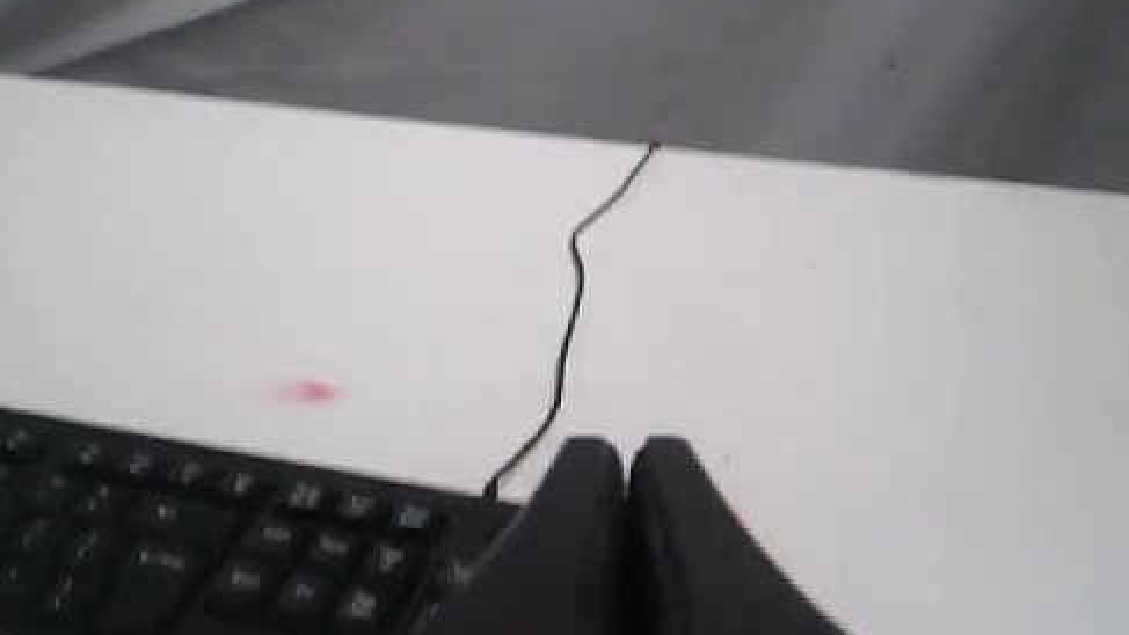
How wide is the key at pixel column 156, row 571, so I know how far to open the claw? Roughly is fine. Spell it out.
Three centimetres

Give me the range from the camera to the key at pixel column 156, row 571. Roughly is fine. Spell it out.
Thirty-four centimetres

